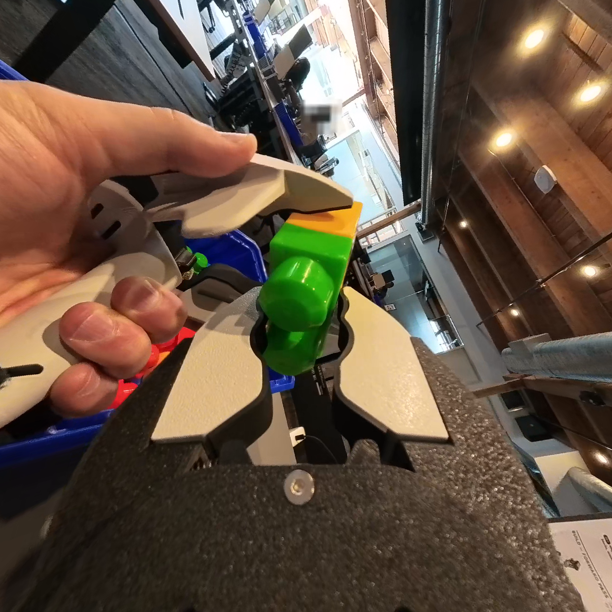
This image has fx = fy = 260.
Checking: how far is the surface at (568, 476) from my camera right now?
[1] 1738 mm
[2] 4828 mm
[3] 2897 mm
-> [2] 4828 mm
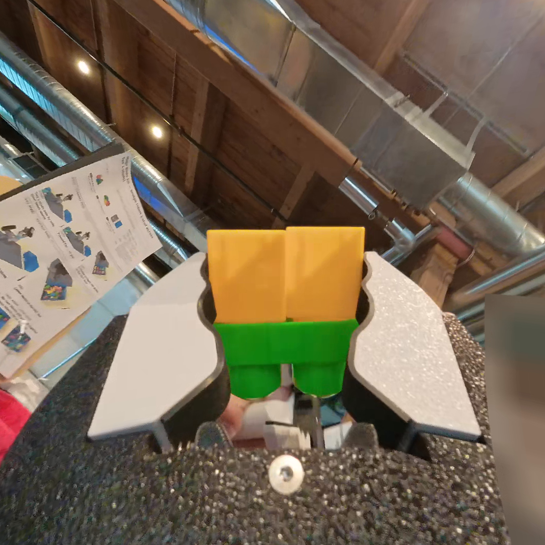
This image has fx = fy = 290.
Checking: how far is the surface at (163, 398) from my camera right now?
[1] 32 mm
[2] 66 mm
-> [2] 66 mm
